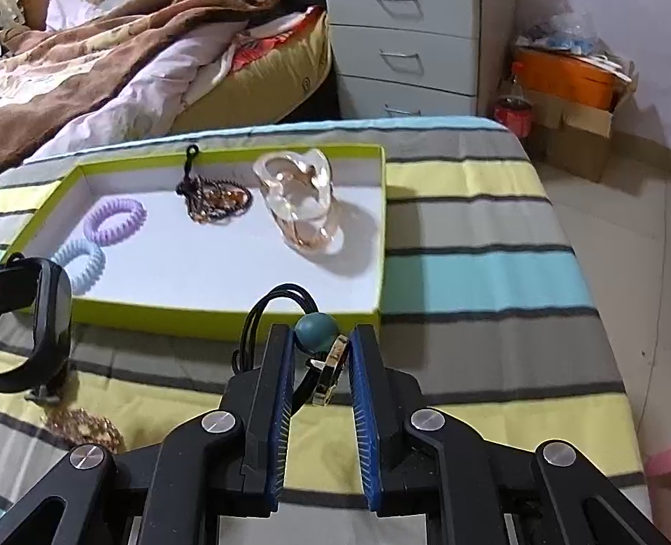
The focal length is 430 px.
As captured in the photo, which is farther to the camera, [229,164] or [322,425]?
[229,164]

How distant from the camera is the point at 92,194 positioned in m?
0.36

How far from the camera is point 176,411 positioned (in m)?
0.21

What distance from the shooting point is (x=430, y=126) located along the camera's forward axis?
37.7 cm

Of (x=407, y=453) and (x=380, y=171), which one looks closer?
(x=407, y=453)

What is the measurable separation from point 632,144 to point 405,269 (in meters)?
1.31

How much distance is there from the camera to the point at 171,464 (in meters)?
0.07

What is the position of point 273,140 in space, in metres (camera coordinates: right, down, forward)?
(-0.058, -0.123, 0.385)

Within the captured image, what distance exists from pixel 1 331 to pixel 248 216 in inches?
8.50

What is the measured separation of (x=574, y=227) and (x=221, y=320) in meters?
1.01

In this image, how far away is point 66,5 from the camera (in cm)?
143.6

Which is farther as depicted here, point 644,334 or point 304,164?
point 644,334

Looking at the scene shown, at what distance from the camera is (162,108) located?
0.70 meters

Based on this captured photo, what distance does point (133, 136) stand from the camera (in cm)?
65.7

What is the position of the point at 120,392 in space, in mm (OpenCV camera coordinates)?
(-121, 72, 219)

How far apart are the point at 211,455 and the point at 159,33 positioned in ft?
3.21

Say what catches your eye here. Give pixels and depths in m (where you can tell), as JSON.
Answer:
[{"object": "black cord", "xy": [275, 310]}, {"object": "teal bead", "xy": [313, 329], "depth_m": 0.123}]

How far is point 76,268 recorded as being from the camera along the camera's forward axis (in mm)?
288
